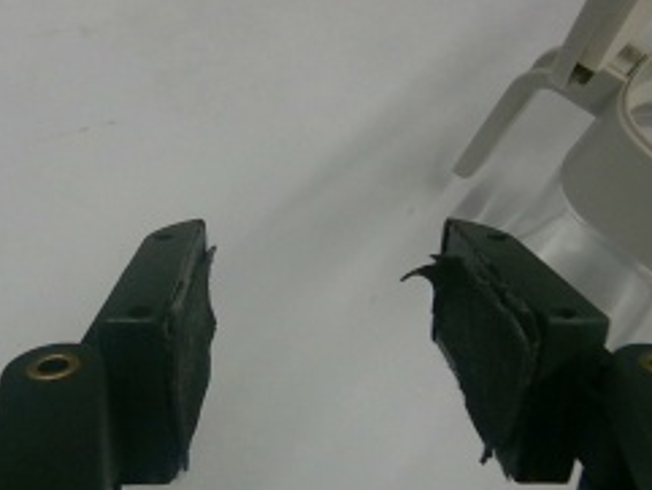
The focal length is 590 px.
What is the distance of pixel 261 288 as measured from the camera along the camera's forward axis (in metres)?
0.257

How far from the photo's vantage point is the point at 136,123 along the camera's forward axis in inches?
11.63

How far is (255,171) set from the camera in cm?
29.1

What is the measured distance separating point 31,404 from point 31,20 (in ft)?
1.068

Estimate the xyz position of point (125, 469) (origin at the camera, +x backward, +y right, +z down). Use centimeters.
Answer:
(-7.8, -2.8, 3.1)

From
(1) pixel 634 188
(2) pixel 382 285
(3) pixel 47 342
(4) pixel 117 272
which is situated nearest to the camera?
(1) pixel 634 188

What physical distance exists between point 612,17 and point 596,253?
8.1cm

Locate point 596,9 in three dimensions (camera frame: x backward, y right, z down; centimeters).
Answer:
(-19.9, 8.6, -7.5)

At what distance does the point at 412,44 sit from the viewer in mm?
367

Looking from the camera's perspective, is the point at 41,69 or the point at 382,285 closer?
the point at 382,285

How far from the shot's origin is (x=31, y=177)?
0.267 m

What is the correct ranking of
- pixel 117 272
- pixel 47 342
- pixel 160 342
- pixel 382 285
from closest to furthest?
pixel 160 342
pixel 47 342
pixel 117 272
pixel 382 285

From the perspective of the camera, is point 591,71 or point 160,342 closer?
point 160,342

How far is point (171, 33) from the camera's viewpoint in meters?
0.336

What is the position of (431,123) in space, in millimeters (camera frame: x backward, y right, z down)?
(-331, 57, -66)

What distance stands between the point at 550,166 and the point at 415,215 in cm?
8.8

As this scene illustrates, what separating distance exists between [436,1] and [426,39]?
0.042m

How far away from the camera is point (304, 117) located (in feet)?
1.041

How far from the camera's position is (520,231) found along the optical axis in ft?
0.983

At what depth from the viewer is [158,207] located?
27.0 centimetres

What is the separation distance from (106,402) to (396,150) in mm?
265

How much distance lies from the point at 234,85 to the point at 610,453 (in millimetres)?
286

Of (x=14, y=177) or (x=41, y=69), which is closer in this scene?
(x=14, y=177)
